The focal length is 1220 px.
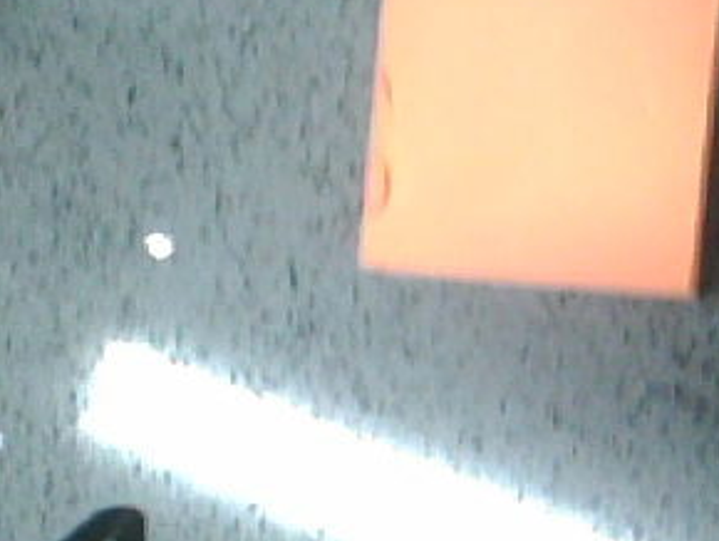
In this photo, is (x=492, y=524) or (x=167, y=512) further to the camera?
(x=167, y=512)

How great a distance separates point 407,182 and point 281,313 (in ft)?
0.258

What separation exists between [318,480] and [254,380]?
0.028 m

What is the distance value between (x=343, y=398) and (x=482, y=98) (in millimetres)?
95

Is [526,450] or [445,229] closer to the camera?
[445,229]

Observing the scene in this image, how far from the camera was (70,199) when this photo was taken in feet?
1.007

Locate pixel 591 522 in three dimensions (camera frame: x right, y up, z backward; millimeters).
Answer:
(51, -56, -269)

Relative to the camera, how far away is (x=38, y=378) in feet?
1.009

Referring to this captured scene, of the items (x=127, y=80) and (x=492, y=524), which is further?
(x=127, y=80)

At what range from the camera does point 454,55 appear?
0.220 meters

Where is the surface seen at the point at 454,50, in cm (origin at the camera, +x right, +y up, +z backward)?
(1.7, 4.0, -22.0)

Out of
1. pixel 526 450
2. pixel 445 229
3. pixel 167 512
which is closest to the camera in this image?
pixel 445 229

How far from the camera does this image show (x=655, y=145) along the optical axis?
0.209 metres

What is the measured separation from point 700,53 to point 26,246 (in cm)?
17.6

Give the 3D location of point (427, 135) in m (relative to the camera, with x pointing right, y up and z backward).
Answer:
(0.012, 0.025, -0.221)

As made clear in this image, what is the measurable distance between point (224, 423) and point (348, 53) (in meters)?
0.092

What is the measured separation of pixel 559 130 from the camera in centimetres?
21.4

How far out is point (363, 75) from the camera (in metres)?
0.288

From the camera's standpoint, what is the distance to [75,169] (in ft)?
1.007

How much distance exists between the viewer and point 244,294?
294 mm

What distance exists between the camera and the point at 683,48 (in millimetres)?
208

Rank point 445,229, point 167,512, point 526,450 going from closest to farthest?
point 445,229, point 526,450, point 167,512

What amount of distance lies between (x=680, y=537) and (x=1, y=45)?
20.0 cm
